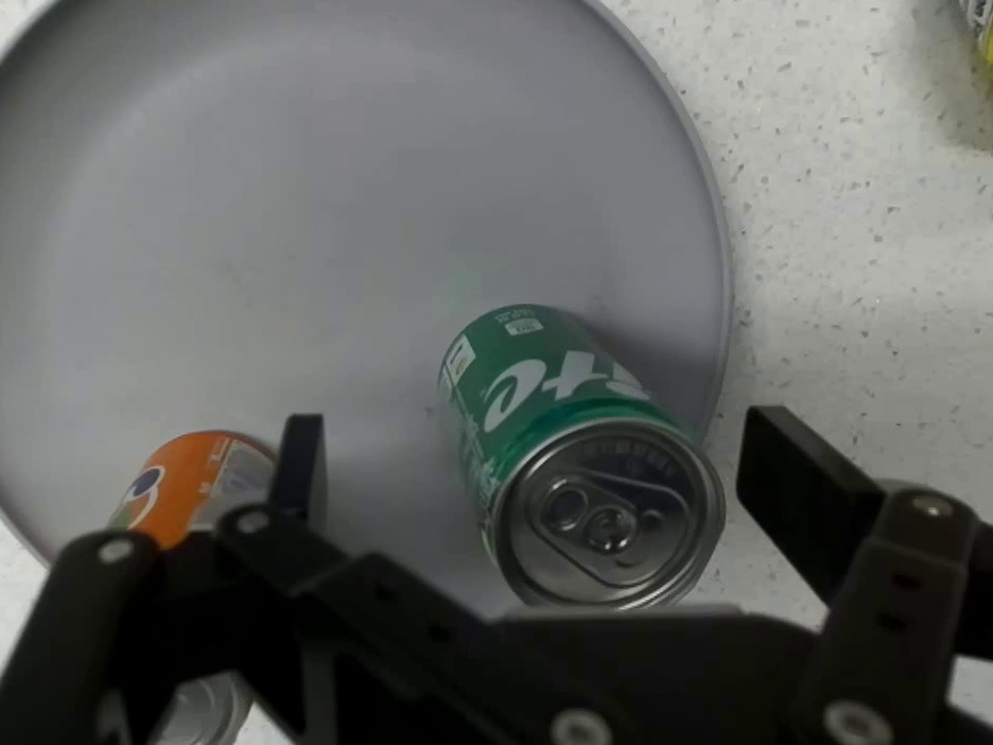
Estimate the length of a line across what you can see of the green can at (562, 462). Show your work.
Physical size ≈ 5.0 cm
Edges: (474, 493), (678, 422)
Size in pixels = √((678 − 474)² + (493 − 422)²) = 216 px
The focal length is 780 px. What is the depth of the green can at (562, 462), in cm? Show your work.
Depth = focal length × physical size ÷ size in pixels = 780 × 5.0 ÷ 216 = 18.1 cm
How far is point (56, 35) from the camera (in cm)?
23.8
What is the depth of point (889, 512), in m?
0.12
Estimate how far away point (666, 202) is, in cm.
25.8
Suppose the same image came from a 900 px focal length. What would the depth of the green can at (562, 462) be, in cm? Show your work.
Depth = focal length × physical size ÷ size in pixels = 900 × 5.0 ÷ 216 = 20.8 cm
